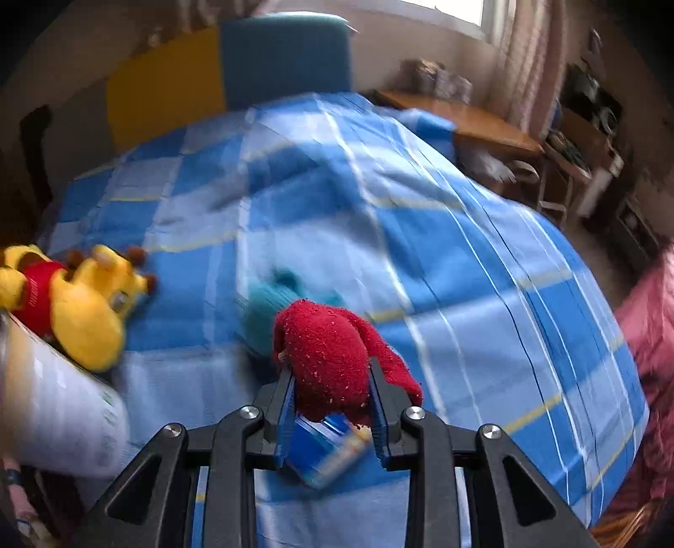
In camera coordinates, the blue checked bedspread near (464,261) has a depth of 31 cm.
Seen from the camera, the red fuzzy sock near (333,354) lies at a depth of 11 cm.
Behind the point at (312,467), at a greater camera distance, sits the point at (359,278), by 12 cm.
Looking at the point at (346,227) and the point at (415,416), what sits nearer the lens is the point at (415,416).
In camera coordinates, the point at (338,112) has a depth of 47 cm.
